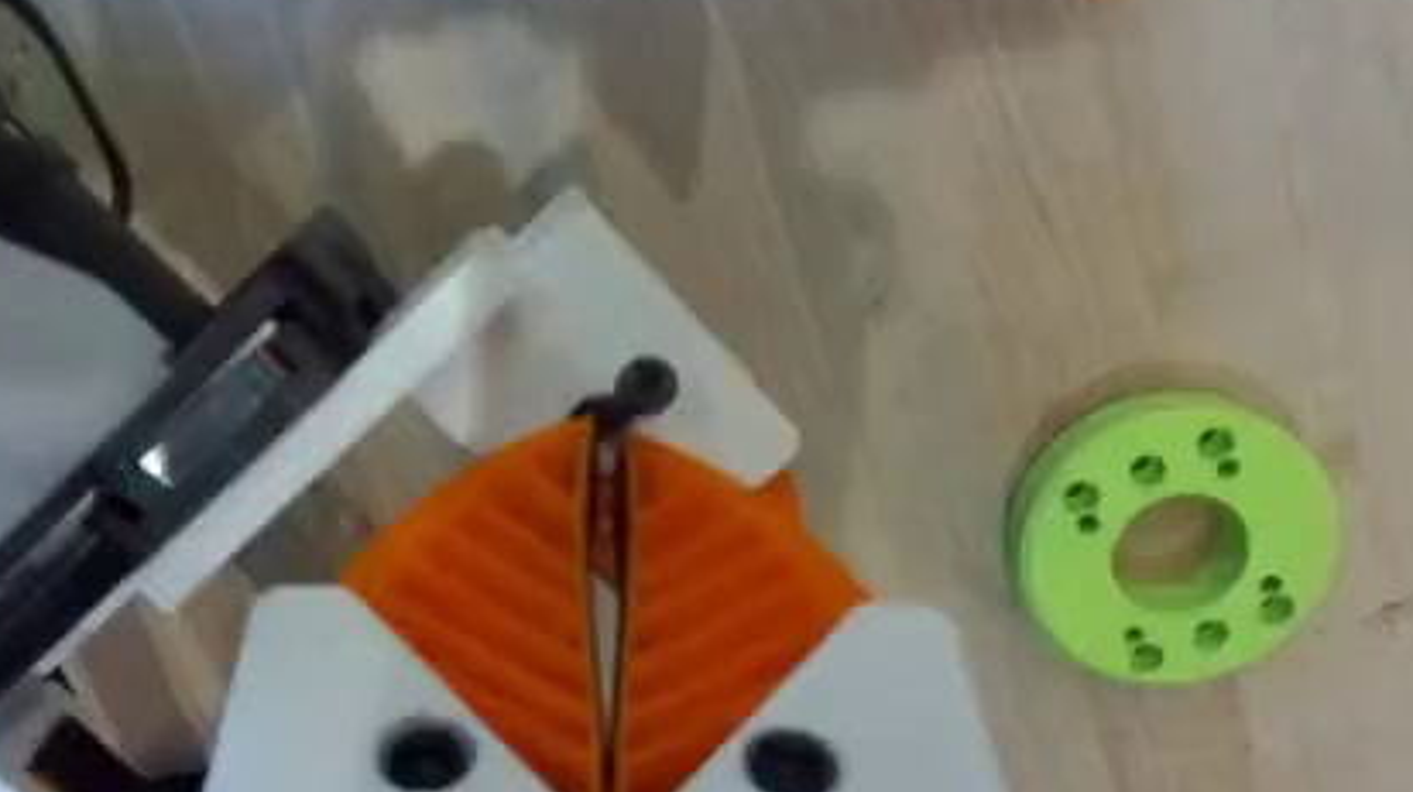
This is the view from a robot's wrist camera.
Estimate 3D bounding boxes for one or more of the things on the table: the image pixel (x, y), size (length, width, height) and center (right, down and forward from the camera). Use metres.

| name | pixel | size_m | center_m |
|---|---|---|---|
| green ring | [1263, 577] | [0.090, 0.089, 0.022] | [0.133, 0.039, 0.385] |

